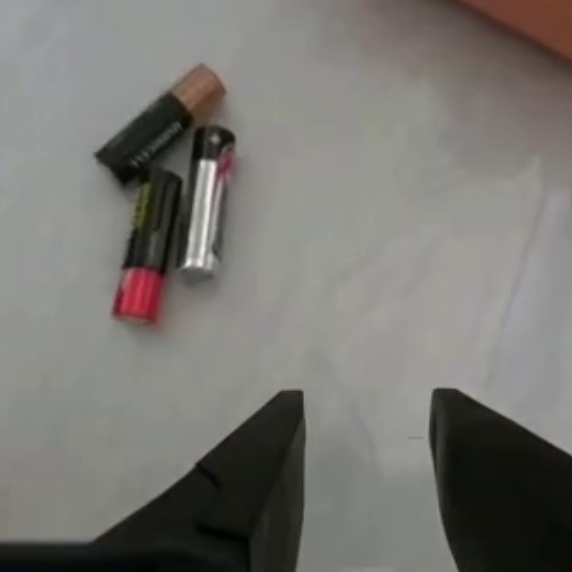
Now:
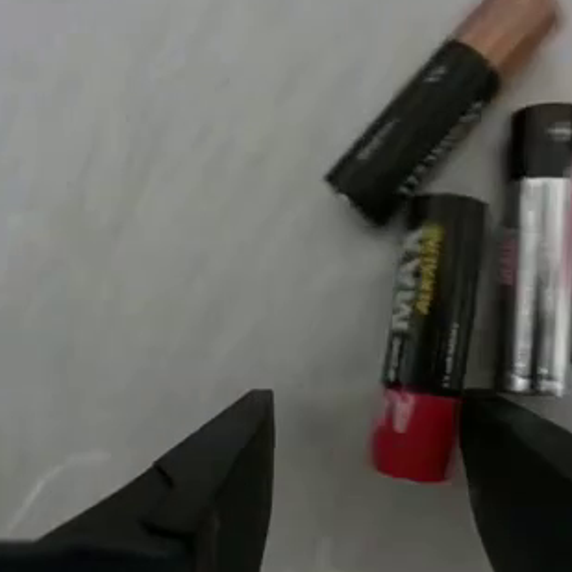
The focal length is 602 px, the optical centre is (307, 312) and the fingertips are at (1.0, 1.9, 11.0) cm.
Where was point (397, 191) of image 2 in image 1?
[130, 163]
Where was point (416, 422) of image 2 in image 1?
[132, 283]
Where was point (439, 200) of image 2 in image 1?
[154, 172]
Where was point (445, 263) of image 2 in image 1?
[152, 199]
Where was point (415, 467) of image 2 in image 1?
[133, 307]
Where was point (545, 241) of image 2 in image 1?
[204, 190]
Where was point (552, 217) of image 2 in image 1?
[208, 179]
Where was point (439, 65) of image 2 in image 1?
[158, 103]
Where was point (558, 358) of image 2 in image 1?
[207, 249]
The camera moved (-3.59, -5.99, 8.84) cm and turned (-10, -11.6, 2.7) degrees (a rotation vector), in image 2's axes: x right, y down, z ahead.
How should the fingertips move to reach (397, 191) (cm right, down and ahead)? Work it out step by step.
Same point in image 1: (130, 163)
Lens distortion: small
Corrected for the turn = (130, 163) rotated by (10, 11.6, -2.7) degrees = (241, 60)
Shift in x = 241 - 397 = -156 px
Pixels from centre = 241 - 307 = -66 px
Depth = (focal length * move right - pixels from centre * move ahead) / shift = (602 * (-3.59) - (-66) * 8.84) / (-156) = (-2161.18 - (-583.44)) / (-156) = -1577.74 / (-156) = 10.1 cm
Right of the camera = (x - centre x) * depth / focal length = (397 - 307) * 10.1 / 602 = 1.5 cm
Down from the camera = (y - centre y) * depth / focal length = (191 - 312) * 10.1 / 602 = -2.0 cm
Offset = (right, down, depth) - fingertips = (1.5, -2.0, 10.1) - (1.0, 1.9, 11.0) = (0.5, -3.9, -0.9) cm
Would the fingertips close on that exact spot? no
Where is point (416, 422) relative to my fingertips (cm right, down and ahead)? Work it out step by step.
Same point in image 1: (132, 283)
Lens distortion: small
Corrected for the turn = (132, 283) rotated by (10, 11.6, -2.7) degrees = (253, 184)
Shift in y = 184 - 422 = -238 px
Pixels from centre = 184 - 312 = -128 px
Depth = (focal length * move down - pixels from centre * move ahead) / shift = (602 * (-5.99) - (-128) * 8.84) / (-238) = (-3605.98 - (-1131.52)) / (-238) = -2474.46 / (-238) = 10.4 cm
Right of the camera = (x - centre x) * depth / focal length = (416 - 307) * 10.4 / 602 = 1.9 cm
Down from the camera = (y - centre y) * depth / focal length = (422 - 312) * 10.4 / 602 = 1.9 cm
Offset = (right, down, depth) - fingertips = (1.9, 1.9, 10.4) - (1.0, 1.9, 11.0) = (0.9, 0.0, -0.6) cm
Would the fingertips close on that exact spot? yes
